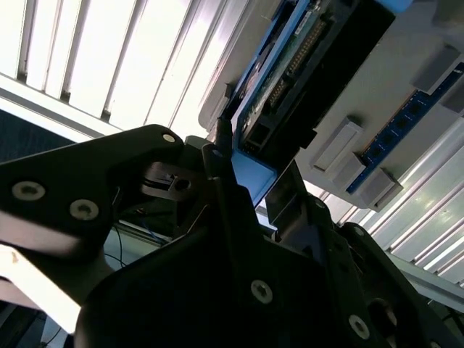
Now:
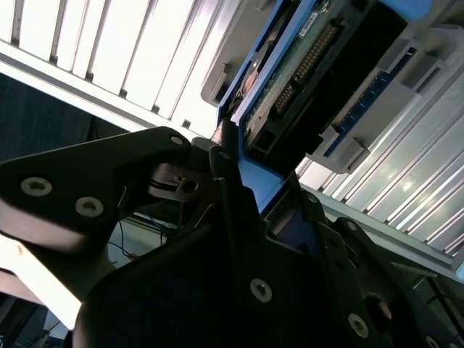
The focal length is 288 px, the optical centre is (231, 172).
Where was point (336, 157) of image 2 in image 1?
[361, 191]
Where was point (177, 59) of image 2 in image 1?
[170, 76]
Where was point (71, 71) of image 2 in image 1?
[43, 90]
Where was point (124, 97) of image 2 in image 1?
[107, 121]
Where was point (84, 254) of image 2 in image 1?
on the gripper
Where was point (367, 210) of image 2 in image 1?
[392, 248]
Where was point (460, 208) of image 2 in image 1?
out of view
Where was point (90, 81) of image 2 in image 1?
[67, 102]
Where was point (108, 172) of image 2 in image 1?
on the gripper
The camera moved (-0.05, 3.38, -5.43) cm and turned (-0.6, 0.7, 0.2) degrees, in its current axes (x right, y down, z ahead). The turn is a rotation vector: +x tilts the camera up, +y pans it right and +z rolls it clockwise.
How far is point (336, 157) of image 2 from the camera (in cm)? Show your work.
In image 1: (361, 191)
Lens distortion: small
Without the rotation = (361, 191) rotated by (0.6, -0.7, -0.2) degrees = (357, 187)
Parallax in y = 187 − 157 = 30 px
Pixels from centre = 187 − 172 = 15 px
Depth = (focal length × move down − pixels from centre × move ahead) ÷ parallax = (288 × 3.38 − 15 × (-5.43)) ÷ 30 = (973.44 − (-81.45)) ÷ 30 = 1054.89 ÷ 30 = 35.2 cm
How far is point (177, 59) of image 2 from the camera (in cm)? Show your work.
In image 1: (170, 76)
Lens distortion: small
Without the rotation = (170, 76) rotated by (0.6, -0.7, -0.2) degrees = (166, 73)
Parallax in y = 73 − 59 = 14 px
Pixels from centre = 73 − 172 = -99 px
Depth = (focal length × move down − pixels from centre × move ahead) ÷ parallax = (288 × 3.38 − (-99) × (-5.43)) ÷ 14 = (973.44 − 537.57) ÷ 14 = 435.87 ÷ 14 = 31.1 cm
